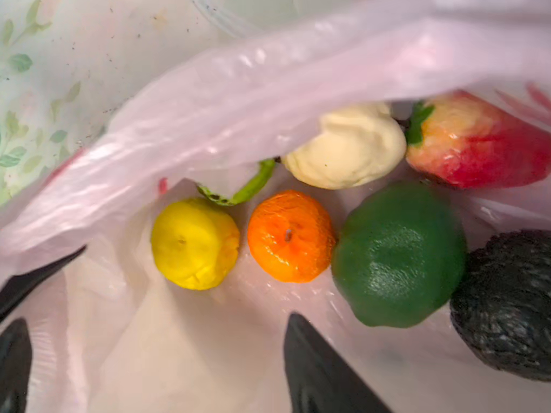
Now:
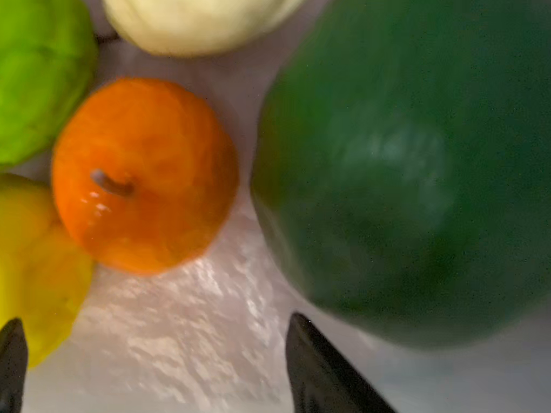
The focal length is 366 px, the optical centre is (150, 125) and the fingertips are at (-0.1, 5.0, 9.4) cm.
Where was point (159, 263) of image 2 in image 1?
[289, 276]
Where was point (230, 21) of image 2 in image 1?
[336, 182]
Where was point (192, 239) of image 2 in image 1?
[308, 270]
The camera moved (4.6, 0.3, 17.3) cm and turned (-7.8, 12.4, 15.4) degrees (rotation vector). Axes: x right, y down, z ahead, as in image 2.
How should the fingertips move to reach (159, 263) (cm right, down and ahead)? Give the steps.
Same point in image 1: (289, 276)
Lens distortion: small, but non-square pixels can throw off triangulation
Estimated depth ≈ 10.2 cm
Right of the camera ≈ 0.3 cm
Down from the camera ≈ 3.6 cm
Offset = (right, down, depth) − fingertips = (0.3, 3.6, 10.2) − (-0.1, 5.0, 9.4) = (0.4, -1.4, 0.8) cm
Would closing now pinch that exact spot? maybe
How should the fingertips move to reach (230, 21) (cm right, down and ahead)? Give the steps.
Same point in image 1: (336, 182)
Lens distortion: small, but non-square pixels can throw off triangulation
Estimated depth ≈ 9.2 cm
Right of the camera ≈ 2.0 cm
Down from the camera ≈ -2.4 cm
Offset = (right, down, depth) − fingertips = (2.0, -2.4, 9.2) − (-0.1, 5.0, 9.4) = (2.1, -7.4, -0.2) cm
Would closing now pinch that exact spot? no
